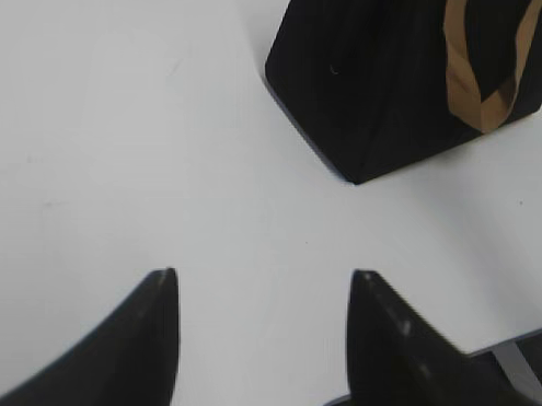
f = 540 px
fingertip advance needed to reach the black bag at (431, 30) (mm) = 235
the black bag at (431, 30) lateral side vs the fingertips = right
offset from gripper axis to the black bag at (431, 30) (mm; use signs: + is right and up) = [103, 35]
